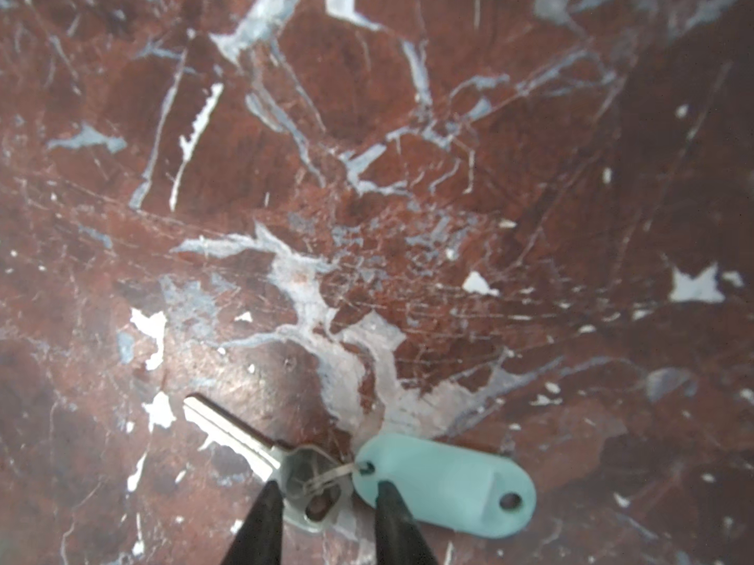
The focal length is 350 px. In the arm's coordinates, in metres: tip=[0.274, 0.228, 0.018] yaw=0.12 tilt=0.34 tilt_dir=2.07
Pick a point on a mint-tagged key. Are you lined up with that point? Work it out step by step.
Mint-tagged key: at (237, 435)
Spot straight below the gripper: (323, 483)
Error right in the picture ≈ -0.026 m
Error up in the picture ≈ 0.011 m
Picture right, in the arm's axes = (cos(yaw), sin(yaw)) = (cos(0.12), sin(0.12)) = (0.993, 0.120)
Picture up, in the arm's axes = (-sin(yaw), cos(yaw)) = (-0.120, 0.993)
Move = error right × picture right + error up × picture up = -0.026 × (0.993, 0.120) + 0.011 × (-0.120, 0.993) = (-0.027, 0.008) m
Target = tip + move = (0.274, 0.228) + (-0.027, 0.008) = (0.247, 0.236) m
Distance to move = √((-0.027)² + 0.008²) = 0.028 m
Lined up (within 0.02 m)? 0.028 ≥ 0.02, so no
